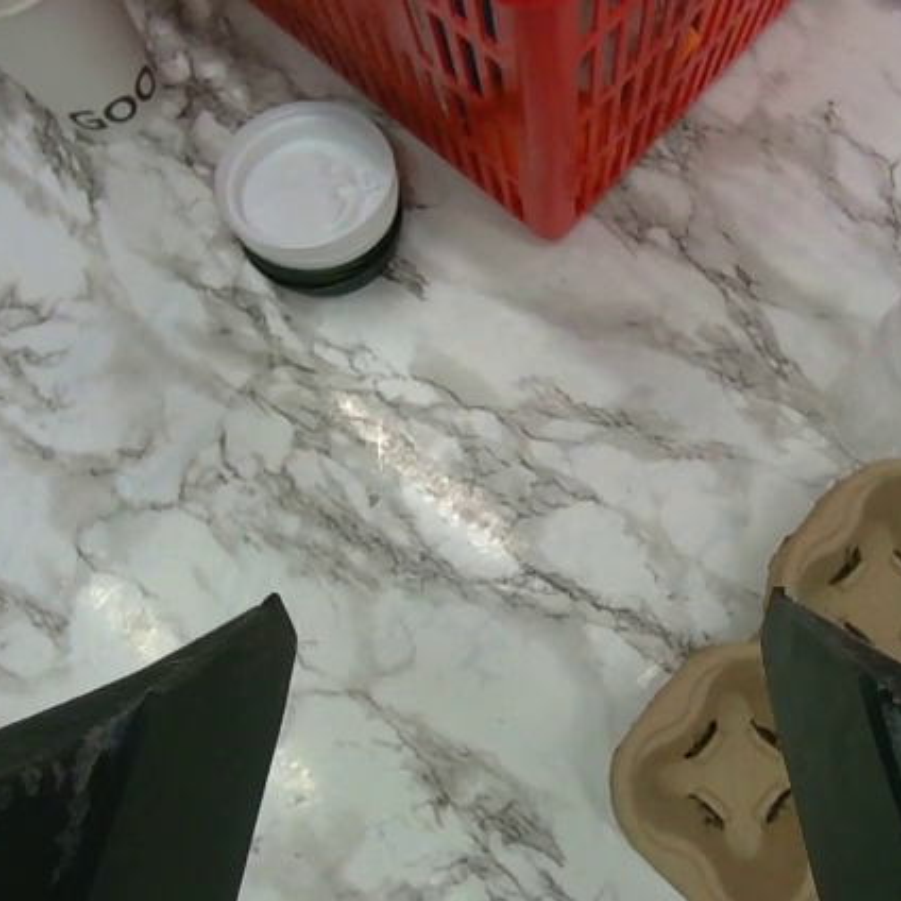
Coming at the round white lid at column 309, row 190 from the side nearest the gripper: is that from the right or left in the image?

right

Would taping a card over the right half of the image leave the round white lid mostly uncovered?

yes

